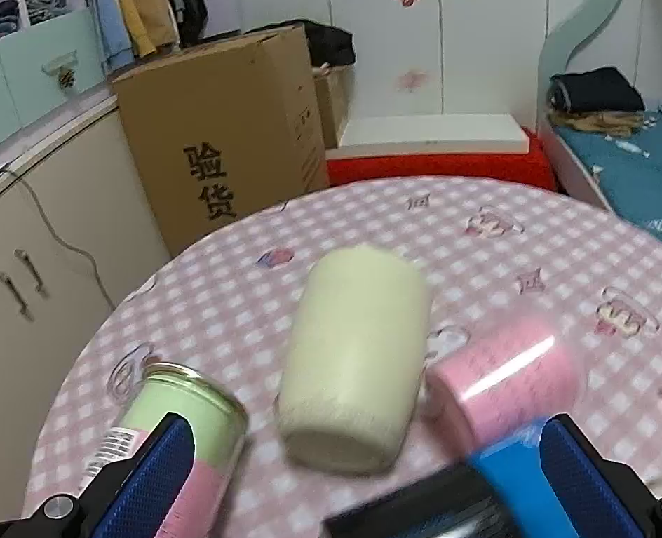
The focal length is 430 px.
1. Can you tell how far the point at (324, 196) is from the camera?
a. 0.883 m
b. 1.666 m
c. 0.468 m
c. 0.468 m
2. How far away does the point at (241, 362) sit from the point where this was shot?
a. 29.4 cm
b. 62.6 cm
a. 29.4 cm
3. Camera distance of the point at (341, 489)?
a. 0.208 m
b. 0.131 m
a. 0.208 m
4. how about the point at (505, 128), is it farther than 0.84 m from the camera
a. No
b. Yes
b. Yes
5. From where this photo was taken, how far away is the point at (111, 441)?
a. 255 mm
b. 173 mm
b. 173 mm
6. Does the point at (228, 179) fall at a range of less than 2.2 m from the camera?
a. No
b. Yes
b. Yes
